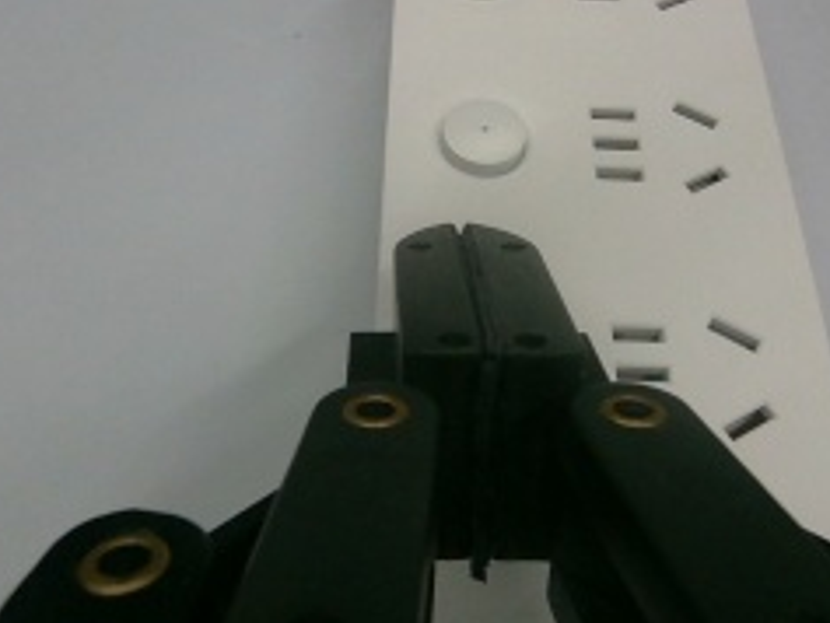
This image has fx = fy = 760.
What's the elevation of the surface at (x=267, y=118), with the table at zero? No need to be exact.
It's 0 in up.
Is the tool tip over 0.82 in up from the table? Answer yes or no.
yes
